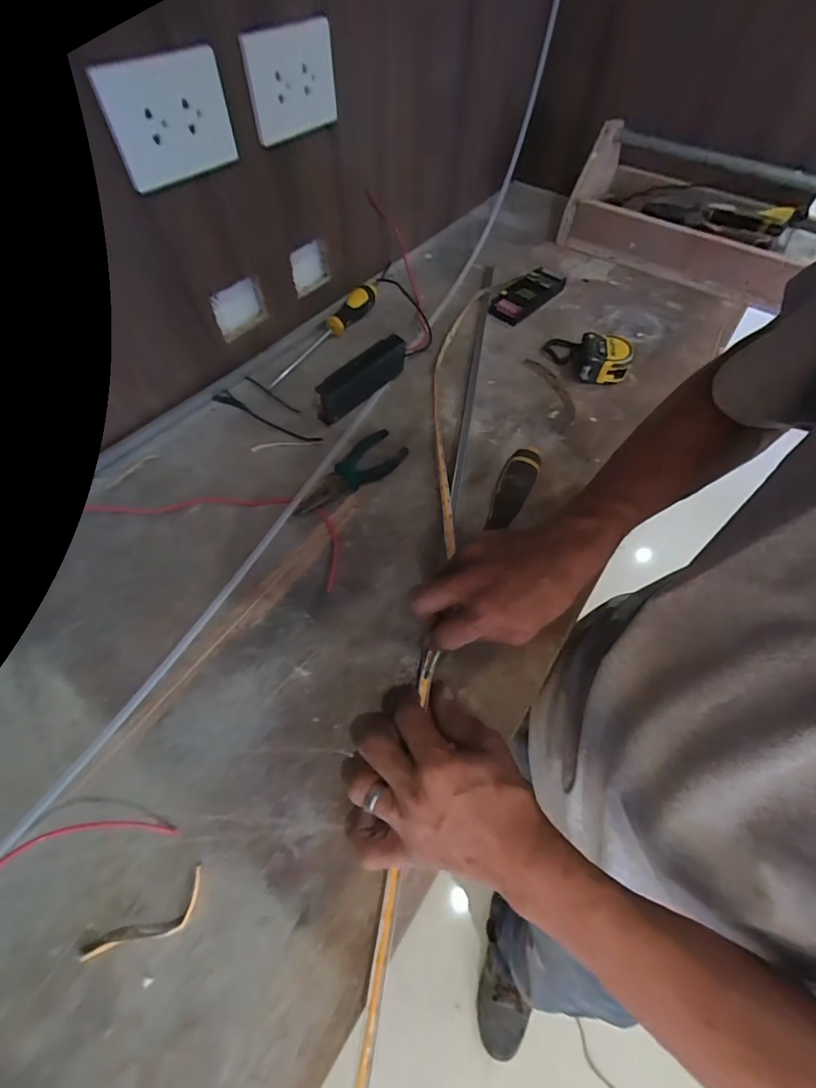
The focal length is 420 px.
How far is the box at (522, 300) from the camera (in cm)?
67.5
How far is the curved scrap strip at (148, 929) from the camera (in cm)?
28.8
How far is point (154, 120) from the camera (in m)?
0.379
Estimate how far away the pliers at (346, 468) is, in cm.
49.2
